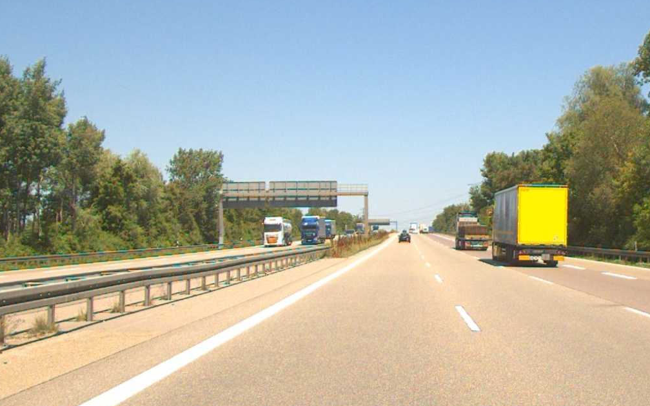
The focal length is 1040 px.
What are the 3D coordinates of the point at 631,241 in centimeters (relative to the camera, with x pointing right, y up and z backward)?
(1968, -234, -6534)

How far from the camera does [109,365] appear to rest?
1235 cm

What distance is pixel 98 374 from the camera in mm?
11575

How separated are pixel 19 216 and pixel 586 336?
2690 inches

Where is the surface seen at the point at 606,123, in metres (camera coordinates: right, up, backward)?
(21.43, 5.84, -77.80)

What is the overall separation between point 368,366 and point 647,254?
47.9m

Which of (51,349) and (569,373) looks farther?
(51,349)

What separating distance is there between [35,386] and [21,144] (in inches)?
2702

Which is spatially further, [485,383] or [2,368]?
[2,368]

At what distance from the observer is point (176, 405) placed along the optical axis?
31.0 ft

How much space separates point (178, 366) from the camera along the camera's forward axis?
12.6 meters

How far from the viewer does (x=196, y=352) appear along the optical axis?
1399 cm

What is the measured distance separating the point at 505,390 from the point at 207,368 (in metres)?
3.60

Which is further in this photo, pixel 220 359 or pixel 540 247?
pixel 540 247

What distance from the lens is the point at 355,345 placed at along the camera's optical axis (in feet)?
47.5

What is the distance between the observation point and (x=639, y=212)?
62241 millimetres

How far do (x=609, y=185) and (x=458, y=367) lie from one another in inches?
2655

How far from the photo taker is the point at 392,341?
15.1m

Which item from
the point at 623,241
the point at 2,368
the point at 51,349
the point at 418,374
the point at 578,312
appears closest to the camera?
the point at 418,374

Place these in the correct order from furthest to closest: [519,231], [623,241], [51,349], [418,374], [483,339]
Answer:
[623,241] > [519,231] > [483,339] > [51,349] > [418,374]

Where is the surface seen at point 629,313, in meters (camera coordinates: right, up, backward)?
(6.15, -2.13, -20.51)

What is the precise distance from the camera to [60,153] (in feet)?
258

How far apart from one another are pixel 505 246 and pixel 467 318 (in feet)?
144
